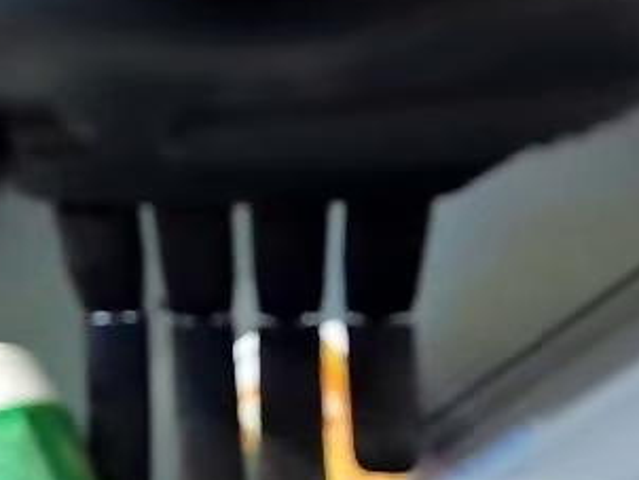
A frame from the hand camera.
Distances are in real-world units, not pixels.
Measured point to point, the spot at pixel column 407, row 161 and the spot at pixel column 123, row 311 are 6.7 cm apart.
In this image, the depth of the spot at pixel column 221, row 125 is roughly 6.4 cm.
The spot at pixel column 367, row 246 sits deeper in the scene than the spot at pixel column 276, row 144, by 5.1 cm.
